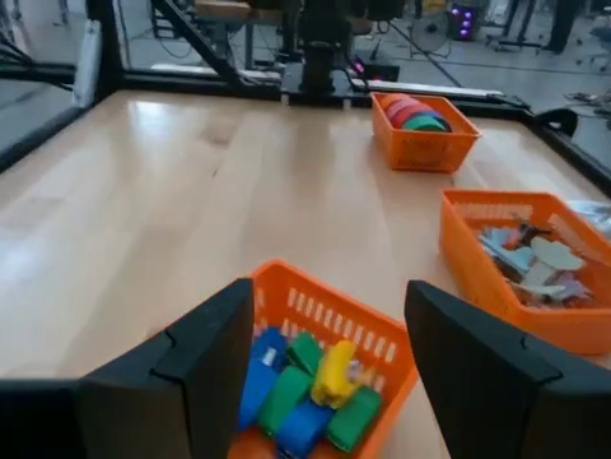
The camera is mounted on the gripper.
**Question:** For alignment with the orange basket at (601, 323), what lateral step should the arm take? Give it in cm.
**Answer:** 18.1 centimetres right.

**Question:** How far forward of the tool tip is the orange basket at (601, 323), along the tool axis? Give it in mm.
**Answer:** 123 millimetres.

